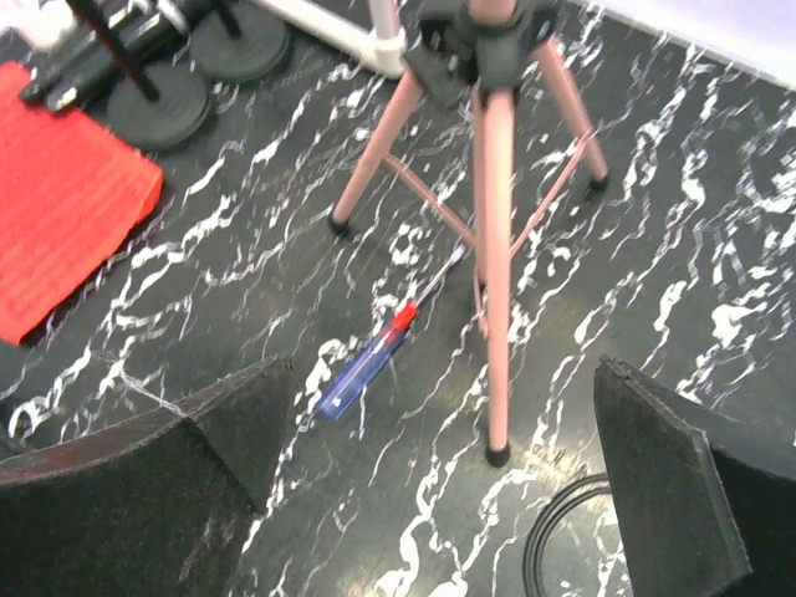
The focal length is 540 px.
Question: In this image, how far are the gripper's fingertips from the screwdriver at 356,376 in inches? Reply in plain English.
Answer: The gap is 12.8in.

